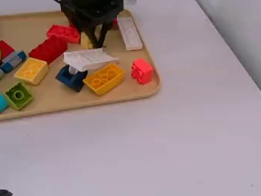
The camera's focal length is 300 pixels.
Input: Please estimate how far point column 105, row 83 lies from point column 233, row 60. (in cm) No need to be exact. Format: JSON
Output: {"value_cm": 27}
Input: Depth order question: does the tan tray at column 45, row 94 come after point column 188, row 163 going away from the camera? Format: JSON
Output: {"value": true}
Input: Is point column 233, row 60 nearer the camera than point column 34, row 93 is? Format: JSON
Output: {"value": false}
